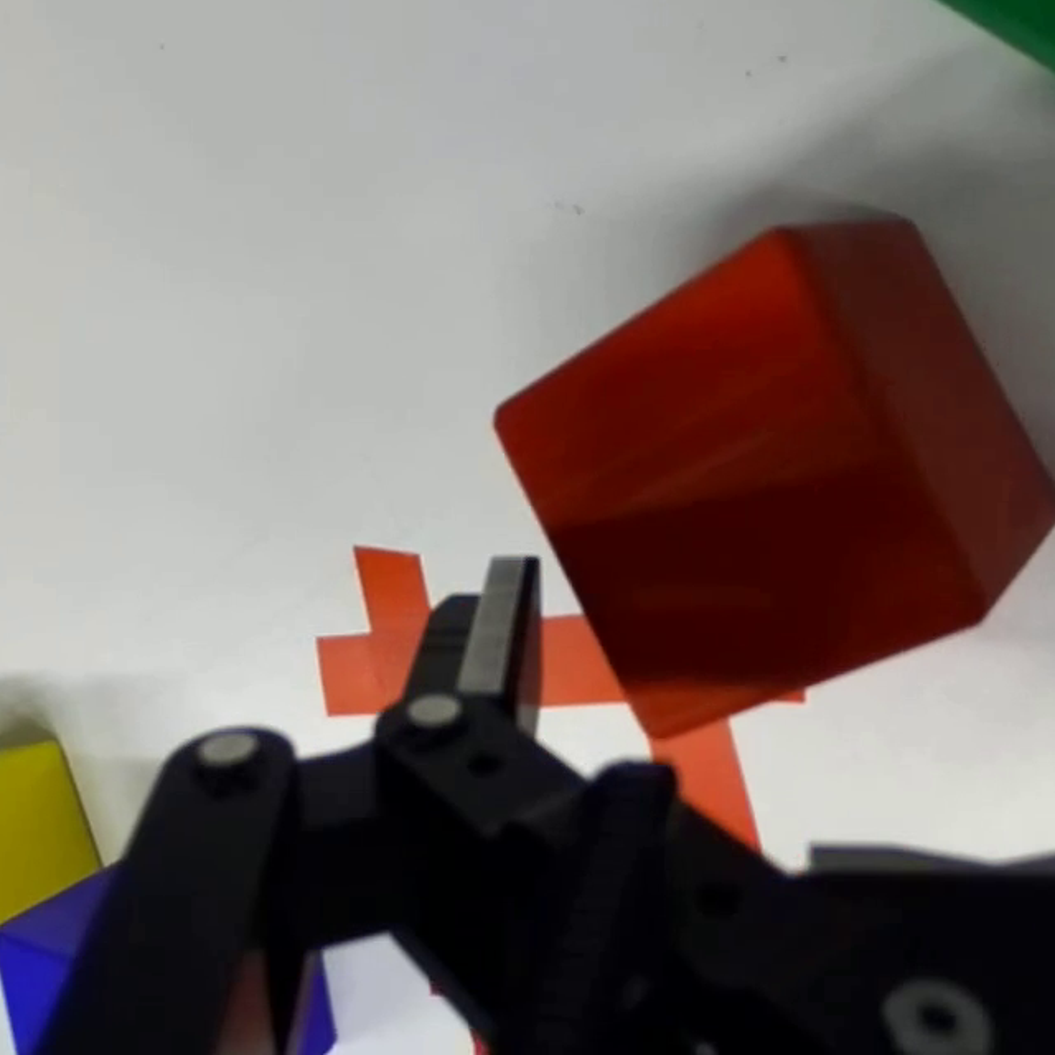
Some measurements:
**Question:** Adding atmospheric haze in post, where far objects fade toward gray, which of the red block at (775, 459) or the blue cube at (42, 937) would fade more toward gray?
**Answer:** the blue cube

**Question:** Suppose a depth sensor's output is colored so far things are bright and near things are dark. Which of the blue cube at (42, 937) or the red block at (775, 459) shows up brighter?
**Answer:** the blue cube

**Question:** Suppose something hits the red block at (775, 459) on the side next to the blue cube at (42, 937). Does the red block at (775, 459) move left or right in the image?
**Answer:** right

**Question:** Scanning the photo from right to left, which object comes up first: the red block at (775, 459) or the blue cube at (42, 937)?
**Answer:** the red block

